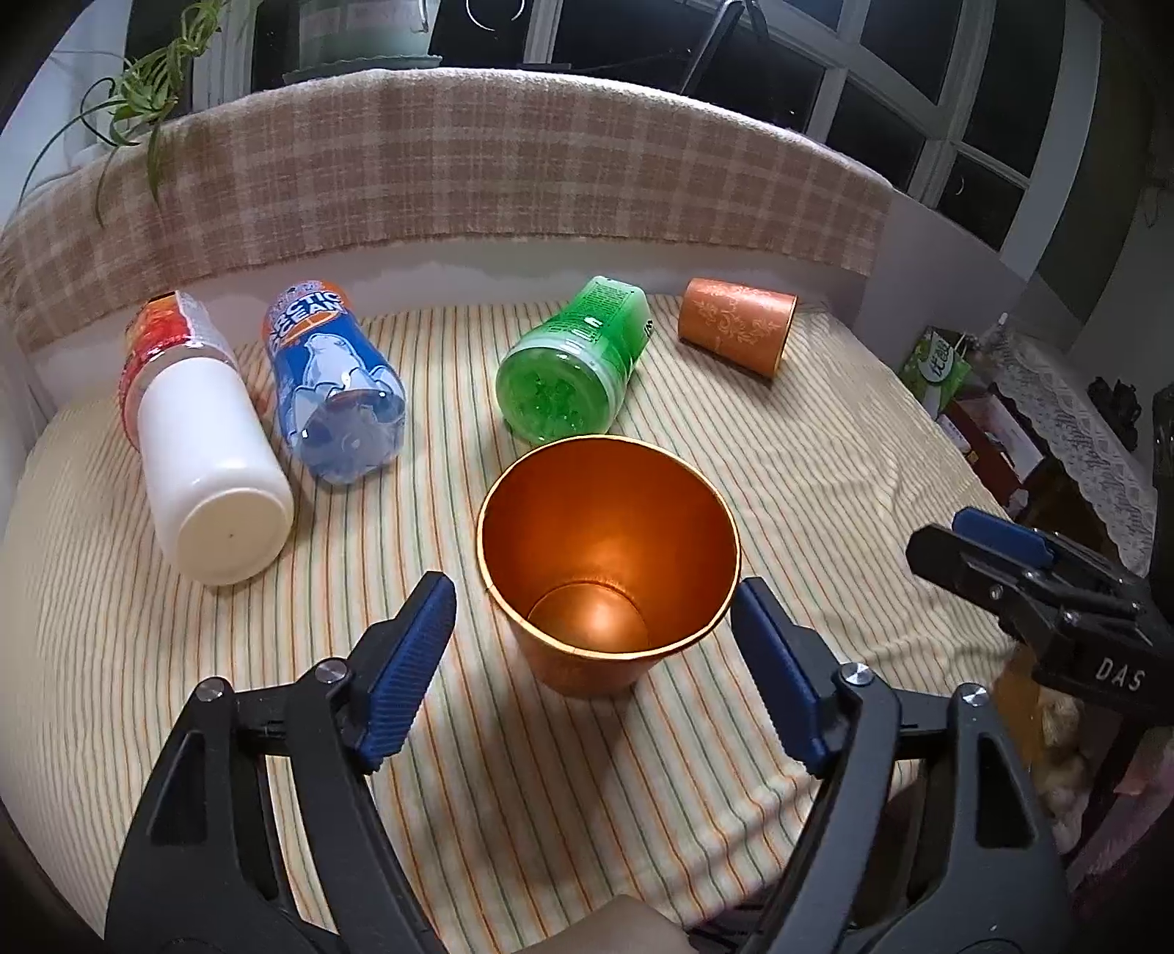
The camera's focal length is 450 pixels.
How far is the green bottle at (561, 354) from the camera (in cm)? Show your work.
Real size ≈ 5.9 cm
Opposite edges: (521, 338), (626, 382)
Size in the image = √((626 - 521)² + (382 - 338)²) = 114 px
Depth = focal length · real size / size in the image = 450 · 5.9 / 114 = 23.3 cm
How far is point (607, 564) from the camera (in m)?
0.179
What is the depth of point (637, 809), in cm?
13.7
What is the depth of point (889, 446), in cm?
31.8
